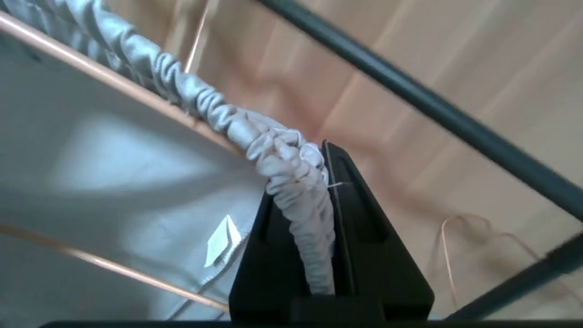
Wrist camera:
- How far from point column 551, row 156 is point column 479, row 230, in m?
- About 0.169 m
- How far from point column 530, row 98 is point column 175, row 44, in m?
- About 0.602 m
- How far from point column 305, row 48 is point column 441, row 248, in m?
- About 0.454 m
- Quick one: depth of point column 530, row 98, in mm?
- About 424 mm
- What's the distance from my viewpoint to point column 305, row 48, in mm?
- About 489 mm
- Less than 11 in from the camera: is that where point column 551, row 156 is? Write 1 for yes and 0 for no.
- 0
